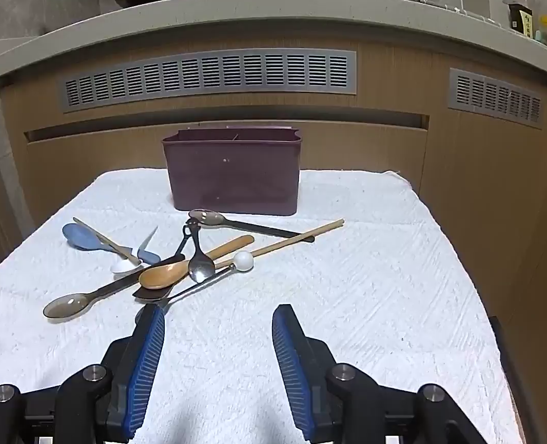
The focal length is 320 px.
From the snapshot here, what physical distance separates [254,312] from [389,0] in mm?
519

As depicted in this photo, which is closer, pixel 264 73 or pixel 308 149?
pixel 264 73

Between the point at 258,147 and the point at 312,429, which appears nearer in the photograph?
the point at 312,429

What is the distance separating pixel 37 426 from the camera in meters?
0.052

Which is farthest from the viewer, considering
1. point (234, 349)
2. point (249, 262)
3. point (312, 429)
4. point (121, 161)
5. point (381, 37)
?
point (121, 161)

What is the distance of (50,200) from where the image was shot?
2.087 ft

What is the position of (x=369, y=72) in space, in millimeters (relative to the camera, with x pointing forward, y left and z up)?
(495, -178, 260)

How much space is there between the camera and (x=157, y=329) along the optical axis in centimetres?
10.1

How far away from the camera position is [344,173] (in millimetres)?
569

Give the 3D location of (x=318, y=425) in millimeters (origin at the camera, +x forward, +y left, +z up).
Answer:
(64, -13, -48)

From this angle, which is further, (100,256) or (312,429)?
(100,256)

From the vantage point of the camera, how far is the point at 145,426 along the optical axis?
166mm

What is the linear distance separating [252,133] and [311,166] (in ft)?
0.558

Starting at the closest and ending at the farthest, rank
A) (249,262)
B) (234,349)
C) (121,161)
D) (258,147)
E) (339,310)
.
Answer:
(234,349), (339,310), (249,262), (258,147), (121,161)

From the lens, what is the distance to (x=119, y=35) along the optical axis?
1.451 feet

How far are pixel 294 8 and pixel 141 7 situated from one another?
0.258 meters

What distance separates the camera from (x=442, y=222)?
2.045 ft

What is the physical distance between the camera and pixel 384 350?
233mm

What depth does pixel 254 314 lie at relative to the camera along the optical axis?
27.1cm

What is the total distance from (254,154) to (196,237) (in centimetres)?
12.6

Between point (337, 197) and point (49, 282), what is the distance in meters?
0.415

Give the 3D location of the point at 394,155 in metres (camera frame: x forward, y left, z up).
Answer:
(0.564, -0.235, 0.126)

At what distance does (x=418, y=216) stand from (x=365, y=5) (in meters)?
0.346
